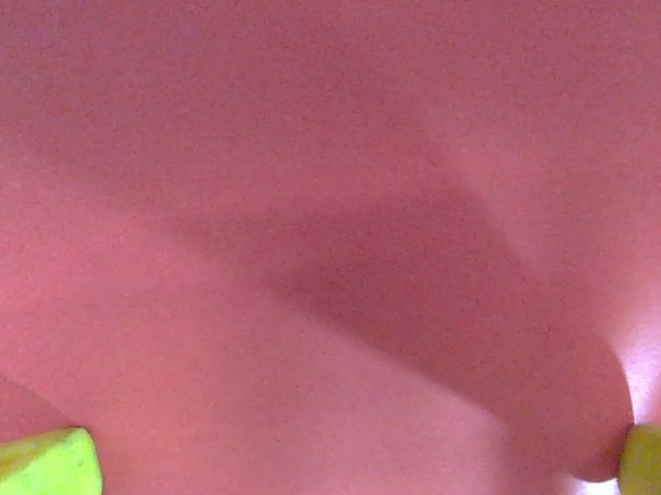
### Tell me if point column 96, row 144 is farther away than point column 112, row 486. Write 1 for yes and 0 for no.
0

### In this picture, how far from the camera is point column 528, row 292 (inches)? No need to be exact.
The camera is 3 inches from point column 528, row 292.

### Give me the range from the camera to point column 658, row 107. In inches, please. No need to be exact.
Somewhere near 3 inches.

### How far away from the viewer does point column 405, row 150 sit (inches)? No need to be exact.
About 3 inches.

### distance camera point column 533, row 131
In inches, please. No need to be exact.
Its depth is about 3 inches.

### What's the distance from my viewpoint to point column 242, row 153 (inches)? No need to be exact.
Roughly 3 inches from the viewpoint.

